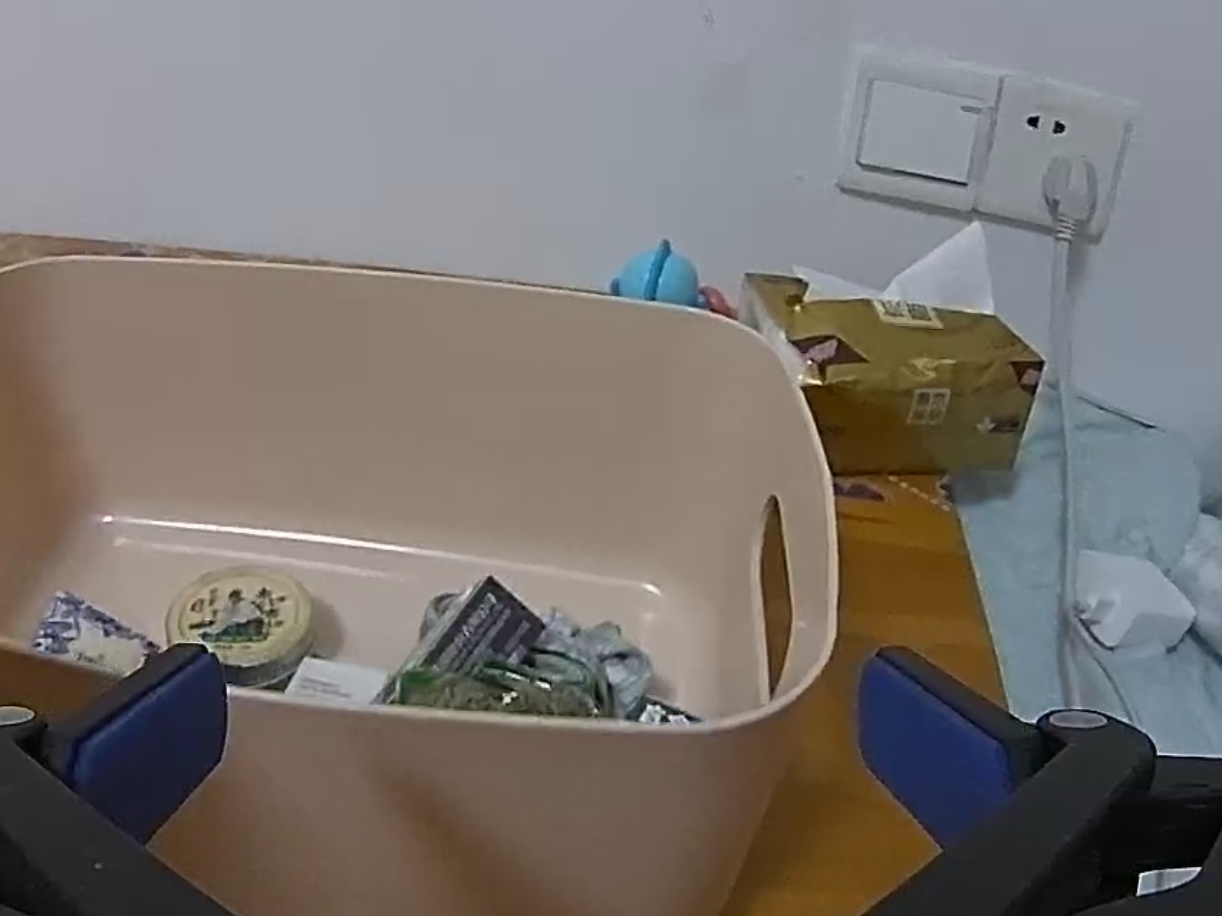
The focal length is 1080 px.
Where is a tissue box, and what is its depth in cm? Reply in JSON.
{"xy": [905, 382], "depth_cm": 47.5}
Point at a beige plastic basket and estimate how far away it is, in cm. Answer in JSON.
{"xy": [378, 434], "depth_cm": 40.0}
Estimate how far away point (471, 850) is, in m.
0.219
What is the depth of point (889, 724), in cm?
12.5
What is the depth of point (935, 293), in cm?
52.1
